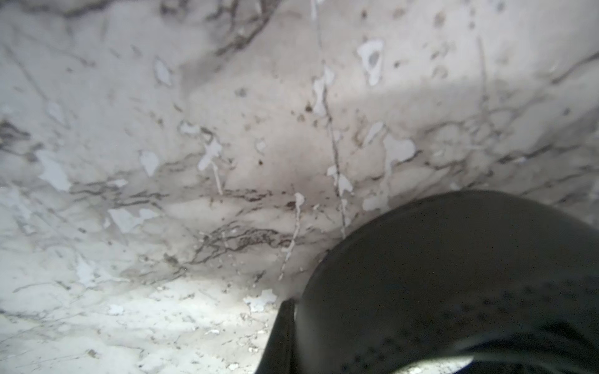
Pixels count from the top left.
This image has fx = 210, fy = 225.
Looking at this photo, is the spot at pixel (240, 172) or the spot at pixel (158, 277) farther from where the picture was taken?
It's the spot at pixel (158, 277).
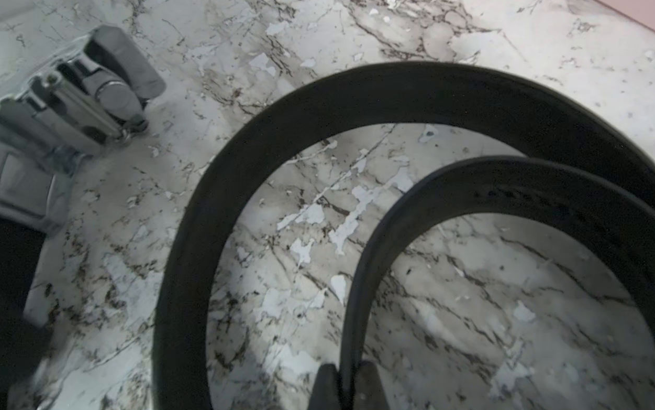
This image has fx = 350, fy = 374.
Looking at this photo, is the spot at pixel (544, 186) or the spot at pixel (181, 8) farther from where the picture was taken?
It's the spot at pixel (181, 8).
